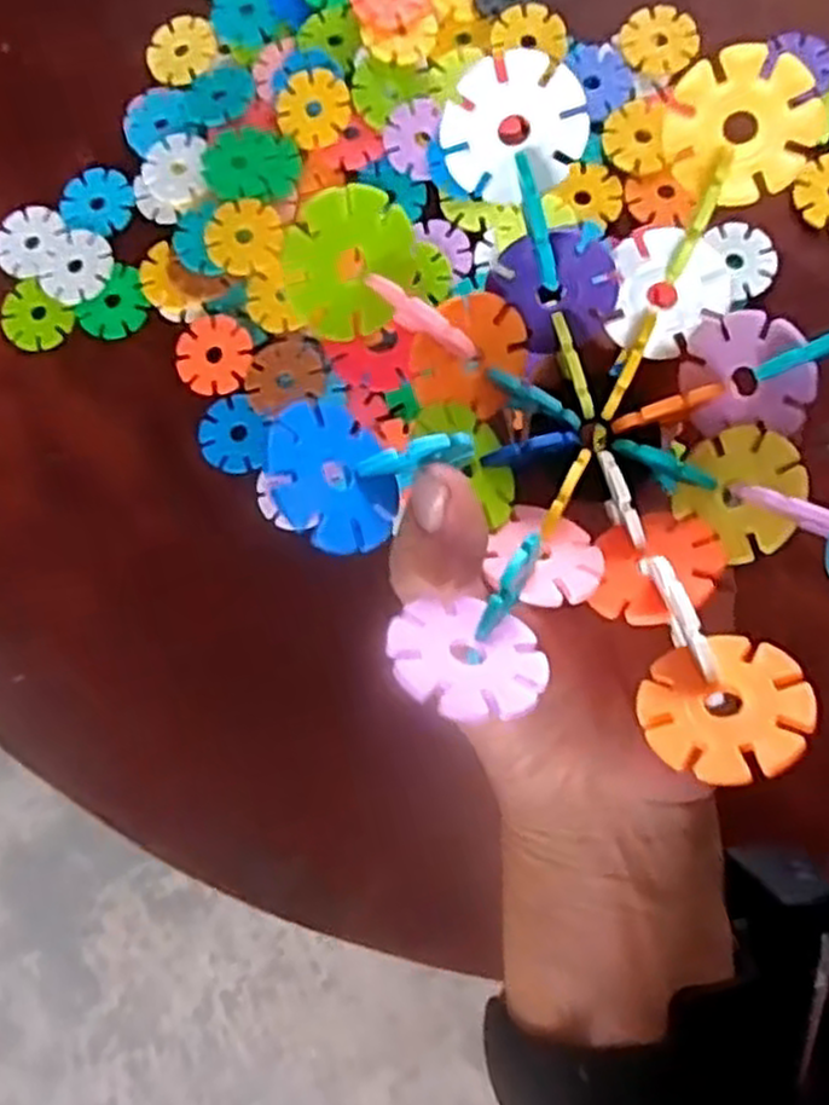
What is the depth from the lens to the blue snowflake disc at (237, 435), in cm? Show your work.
Opposite edges: (236, 395), (236, 476)
Real size across the line of sight ≈ 3.2 cm
Size in the image = 476 − 395 = 81 px
Focal length ≈ 910 px
Depth = focal length × real size ÷ size in the image = 910 × 3.2 ÷ 81 = 36.0 cm
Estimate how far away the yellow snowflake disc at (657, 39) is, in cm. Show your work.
Opposite edges: (628, 64), (691, 17)
Real size across the line of sight ≈ 3.3 cm
Size in the image = √((691 − 628)² + (64 − 17)²) = 79 px
Depth = focal length × real size ÷ size in the image = 910 × 3.3 ÷ 79 = 38.0 cm
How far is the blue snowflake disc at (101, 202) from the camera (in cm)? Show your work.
Opposite edges: (58, 204), (134, 204)
Real size across the line of sight ≈ 3.3 cm
Size in the image = 134 − 58 = 76 px
Depth = focal length × real size ÷ size in the image = 910 × 3.3 ÷ 76 = 39.5 cm
